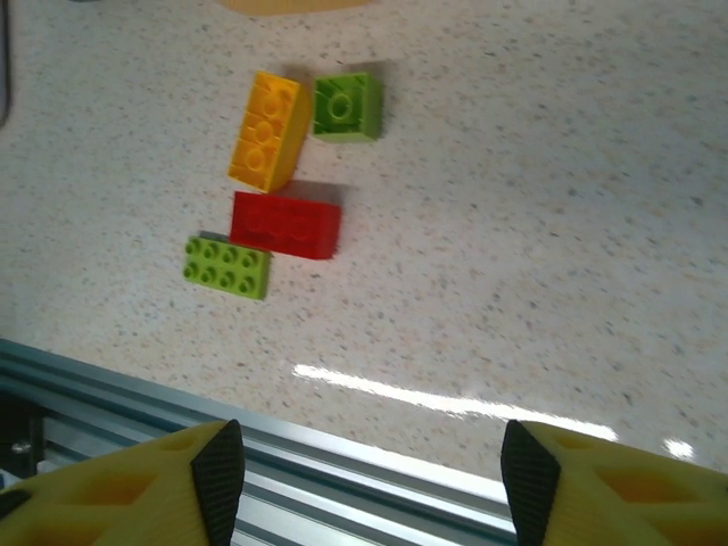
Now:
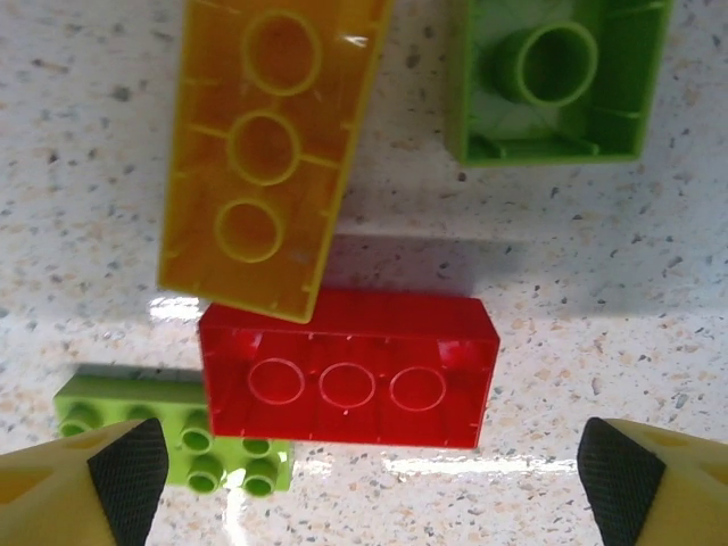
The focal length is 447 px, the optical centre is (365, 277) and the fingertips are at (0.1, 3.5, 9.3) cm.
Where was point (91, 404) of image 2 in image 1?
[198, 240]
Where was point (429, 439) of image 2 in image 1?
[304, 253]
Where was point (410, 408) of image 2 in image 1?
[297, 238]
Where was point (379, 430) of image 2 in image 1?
[287, 247]
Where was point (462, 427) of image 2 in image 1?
[313, 248]
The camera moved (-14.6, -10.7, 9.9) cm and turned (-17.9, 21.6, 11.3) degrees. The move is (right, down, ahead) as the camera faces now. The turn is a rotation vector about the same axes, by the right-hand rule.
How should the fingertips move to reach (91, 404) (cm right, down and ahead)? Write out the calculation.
Same point in image 1: (198, 240)
Lens distortion: small
Without the rotation = (198, 240) rotated by (17.9, -21.6, -11.3) degrees = (-88, 126)
Disparity in y = 126 - 404 = -278 px
Pixels from centre = 126 - 277 = -151 px
Depth = (focal length * move down - pixels from centre * move ahead) / disparity = (447 * (-10.7) - (-151) * 9.9) / (-278) = (-4782.9 - (-1494.9)) / (-278) = -3288 / (-278) = 11.8 cm
Right of the camera = (x - centre x) * depth / focal length = (91 - 365) * 11.8 / 447 = -7.2 cm
Down from the camera = (y - centre y) * depth / focal length = (404 - 277) * 11.8 / 447 = 3.4 cm
From the fingertips = (right, down, depth) - fingertips = (-7.2, 3.4, 11.8) - (0.1, 3.5, 9.3) = (-7.3, -0.1, 2.5) cm
Is that point where the fingertips would close? no
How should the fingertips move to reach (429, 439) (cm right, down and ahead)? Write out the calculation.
Same point in image 1: (304, 253)
Lens distortion: small
Without the rotation = (304, 253) rotated by (17.9, -21.6, -11.3) degrees = (81, 125)
Disparity in x = 81 - 429 = -348 px
Pixels from centre = 81 - 365 = -284 px
Depth = (focal length * move right - pixels from centre * move ahead) / disparity = (447 * (-14.6) - (-284) * 9.9) / (-348) = (-6526.2 - (-2811.6)) / (-348) = -3714.6 / (-348) = 10.7 cm
Right of the camera = (x - centre x) * depth / focal length = (429 - 365) * 10.7 / 447 = 1.5 cm
Down from the camera = (y - centre y) * depth / focal length = (439 - 277) * 10.7 / 447 = 3.9 cm
From the fingertips = (right, down, depth) - fingertips = (1.5, 3.9, 10.7) - (0.1, 3.5, 9.3) = (1.4, 0.4, 1.4) cm
Is that point where the fingertips would close? maybe
